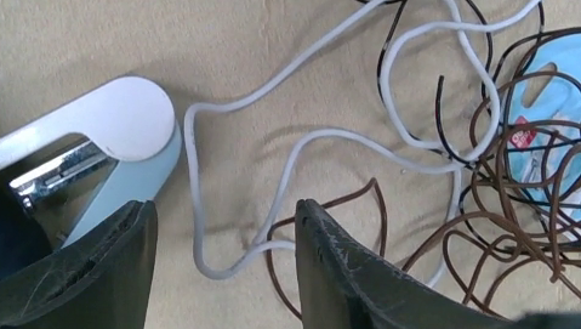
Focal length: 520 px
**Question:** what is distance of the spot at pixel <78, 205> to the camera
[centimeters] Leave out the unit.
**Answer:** 17.6

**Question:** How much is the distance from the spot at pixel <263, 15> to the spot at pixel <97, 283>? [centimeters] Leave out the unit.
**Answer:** 12.7

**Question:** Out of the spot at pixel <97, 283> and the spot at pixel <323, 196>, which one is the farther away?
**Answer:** spot at pixel <323, 196>

